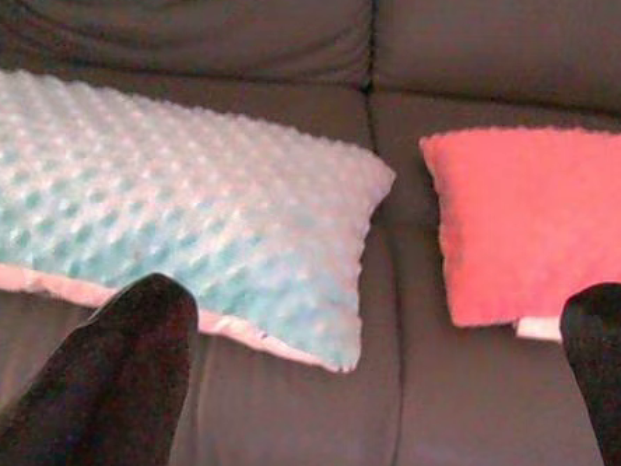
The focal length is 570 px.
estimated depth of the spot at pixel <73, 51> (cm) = 70.9
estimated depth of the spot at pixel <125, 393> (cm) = 6.9
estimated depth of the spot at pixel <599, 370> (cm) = 8.8
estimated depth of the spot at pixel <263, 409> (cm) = 40.4
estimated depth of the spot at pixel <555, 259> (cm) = 42.3
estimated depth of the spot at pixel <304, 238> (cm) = 38.7
